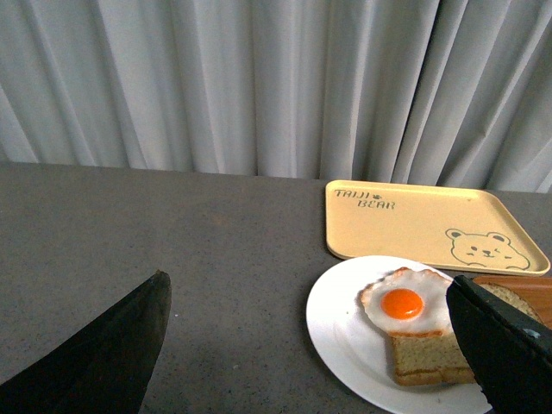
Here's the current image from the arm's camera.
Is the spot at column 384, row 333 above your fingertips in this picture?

no

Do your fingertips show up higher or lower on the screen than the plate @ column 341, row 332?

higher

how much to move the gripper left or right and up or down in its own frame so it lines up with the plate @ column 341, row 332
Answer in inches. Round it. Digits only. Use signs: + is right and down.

(2, 9)

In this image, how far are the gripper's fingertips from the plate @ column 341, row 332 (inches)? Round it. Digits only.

12

